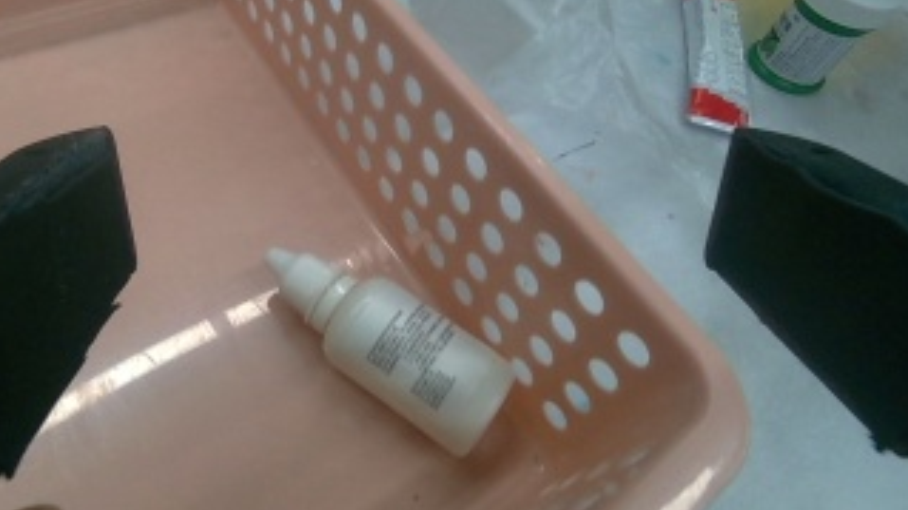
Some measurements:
Tell me how far into the scene the pink perforated basket sits, measured from the camera.
About 0.281 metres.
Tell me the width of the small white dropper bottle at [428, 368] in the real world.
About 0.029 metres.
Measure longest side of the small white dropper bottle at [428, 368].
About 0.083 metres.
Estimate the camera's range to the small white dropper bottle at [428, 368].
About 0.169 metres.
